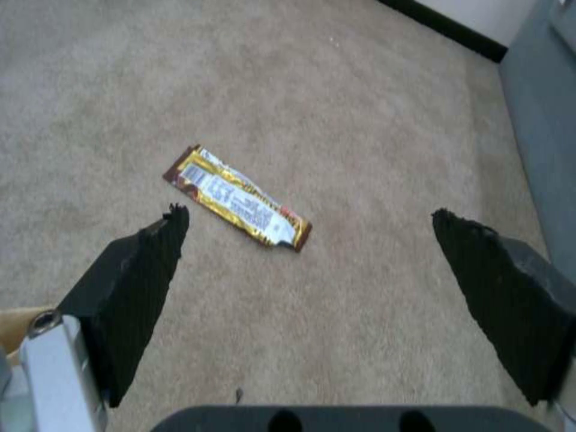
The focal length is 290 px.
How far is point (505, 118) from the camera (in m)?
0.848
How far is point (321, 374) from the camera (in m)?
0.318
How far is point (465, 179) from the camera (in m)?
0.610
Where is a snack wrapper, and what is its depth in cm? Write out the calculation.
Position in the image: (215, 185)
Endpoints: (177, 159), (303, 245)
Size in the image = sqrt((303 - 177)^2 + (245 - 159)^2) = 153 px
Real size: about 20.7 cm
Distance from the camera = focal length * real size / size in the image = 290 * 20.7 / 153 = 39.2 cm
